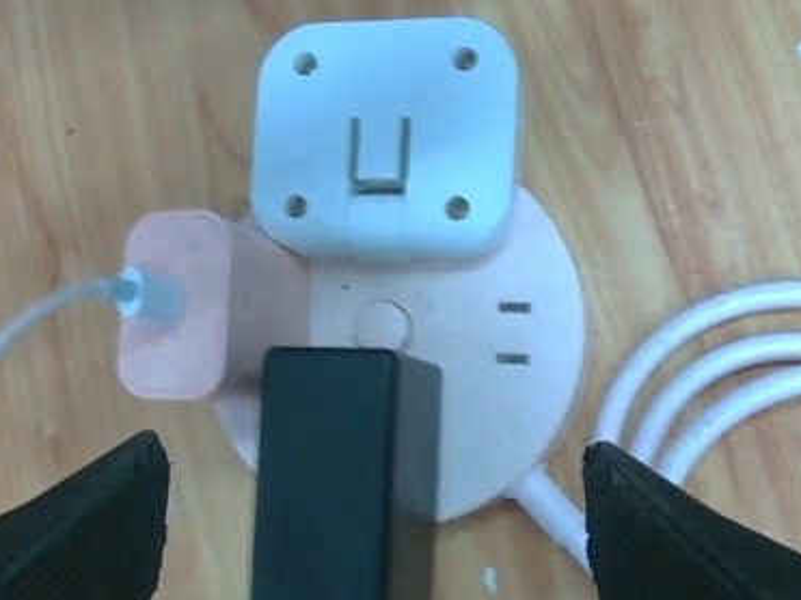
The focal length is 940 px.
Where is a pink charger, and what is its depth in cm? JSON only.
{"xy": [188, 359], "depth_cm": 20.3}
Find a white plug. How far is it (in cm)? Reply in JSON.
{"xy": [387, 93], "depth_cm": 22.5}
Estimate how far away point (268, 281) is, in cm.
22.1
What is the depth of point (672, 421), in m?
0.239
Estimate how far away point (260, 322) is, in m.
0.215
